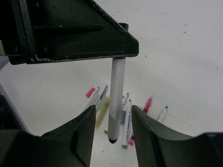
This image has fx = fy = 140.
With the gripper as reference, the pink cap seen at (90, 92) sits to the left.
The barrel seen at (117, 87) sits 2.8 cm from the gripper's fingertips.
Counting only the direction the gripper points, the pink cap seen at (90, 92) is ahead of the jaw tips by 14.8 cm.
